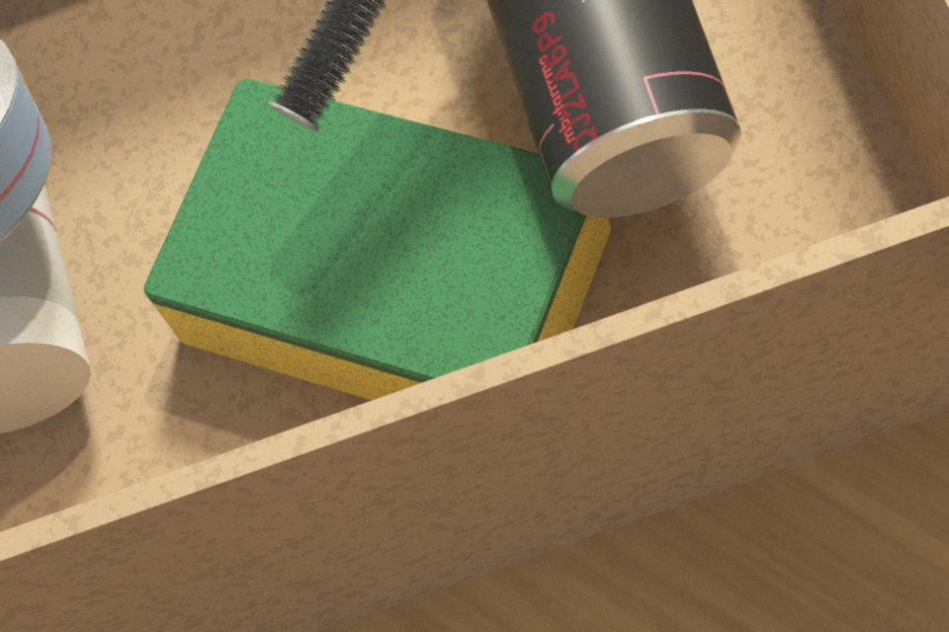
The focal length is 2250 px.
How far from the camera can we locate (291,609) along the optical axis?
0.606 metres

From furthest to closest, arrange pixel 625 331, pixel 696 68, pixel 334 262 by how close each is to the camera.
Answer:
pixel 334 262 > pixel 696 68 > pixel 625 331

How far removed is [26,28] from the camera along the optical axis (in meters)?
0.723

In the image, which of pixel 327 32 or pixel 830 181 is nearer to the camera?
pixel 327 32

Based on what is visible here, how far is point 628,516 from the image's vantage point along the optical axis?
620 millimetres

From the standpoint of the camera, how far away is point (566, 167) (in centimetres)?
58.6

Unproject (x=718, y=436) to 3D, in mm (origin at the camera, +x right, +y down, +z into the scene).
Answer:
(64, 32, 587)

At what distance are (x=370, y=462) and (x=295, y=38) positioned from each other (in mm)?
211

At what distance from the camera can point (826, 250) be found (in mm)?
516

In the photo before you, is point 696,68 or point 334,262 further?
point 334,262

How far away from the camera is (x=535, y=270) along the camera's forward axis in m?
0.617

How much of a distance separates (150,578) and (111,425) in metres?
0.112

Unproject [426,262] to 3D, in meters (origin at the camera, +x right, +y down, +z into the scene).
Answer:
(-0.013, -0.015, 0.624)

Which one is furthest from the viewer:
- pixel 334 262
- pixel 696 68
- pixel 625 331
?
pixel 334 262

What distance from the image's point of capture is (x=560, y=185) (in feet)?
1.945

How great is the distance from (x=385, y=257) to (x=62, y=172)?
0.424 feet

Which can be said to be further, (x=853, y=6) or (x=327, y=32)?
(x=853, y=6)

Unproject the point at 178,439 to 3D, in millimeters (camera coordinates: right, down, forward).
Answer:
(-86, 36, 655)

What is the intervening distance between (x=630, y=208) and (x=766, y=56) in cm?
8.8

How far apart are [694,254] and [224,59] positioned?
0.165 m

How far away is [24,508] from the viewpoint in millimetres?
655

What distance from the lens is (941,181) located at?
2.034 feet

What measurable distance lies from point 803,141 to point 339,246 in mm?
141
